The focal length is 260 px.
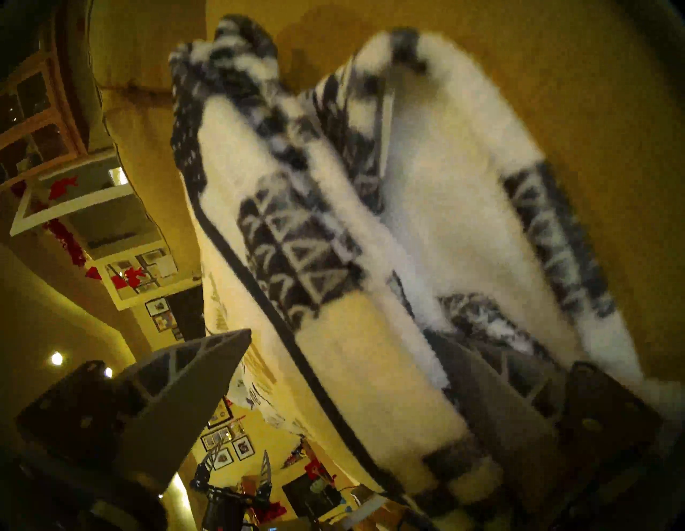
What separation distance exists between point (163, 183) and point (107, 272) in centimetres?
348.0

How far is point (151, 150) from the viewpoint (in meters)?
0.494

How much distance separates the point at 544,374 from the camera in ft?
0.205

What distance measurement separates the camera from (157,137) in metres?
0.478

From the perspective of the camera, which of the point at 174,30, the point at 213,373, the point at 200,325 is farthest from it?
the point at 200,325

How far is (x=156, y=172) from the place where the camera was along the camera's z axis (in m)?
0.541

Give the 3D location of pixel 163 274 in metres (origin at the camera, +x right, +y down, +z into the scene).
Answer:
(-2.432, 0.157, 3.436)

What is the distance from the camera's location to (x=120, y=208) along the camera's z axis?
299.9cm

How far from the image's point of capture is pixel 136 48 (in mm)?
312

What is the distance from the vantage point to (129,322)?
3985 mm

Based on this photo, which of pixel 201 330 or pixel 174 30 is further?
pixel 201 330

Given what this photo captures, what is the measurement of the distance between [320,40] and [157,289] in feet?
13.552

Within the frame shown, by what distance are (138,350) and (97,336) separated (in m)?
0.851

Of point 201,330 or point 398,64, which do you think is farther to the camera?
point 201,330

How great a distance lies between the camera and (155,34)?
0.980ft

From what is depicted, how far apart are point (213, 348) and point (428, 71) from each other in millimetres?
114

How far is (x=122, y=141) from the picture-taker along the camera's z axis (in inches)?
18.52

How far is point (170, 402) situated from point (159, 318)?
218.33 inches

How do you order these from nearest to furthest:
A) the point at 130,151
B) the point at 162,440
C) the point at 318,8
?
1. the point at 162,440
2. the point at 318,8
3. the point at 130,151

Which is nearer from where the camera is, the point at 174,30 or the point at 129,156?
the point at 174,30

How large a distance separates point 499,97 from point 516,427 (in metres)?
0.091

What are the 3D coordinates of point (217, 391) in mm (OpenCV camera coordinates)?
(-42, 45, 86)

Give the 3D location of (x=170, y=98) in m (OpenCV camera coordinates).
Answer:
(-0.331, -0.326, 0.451)
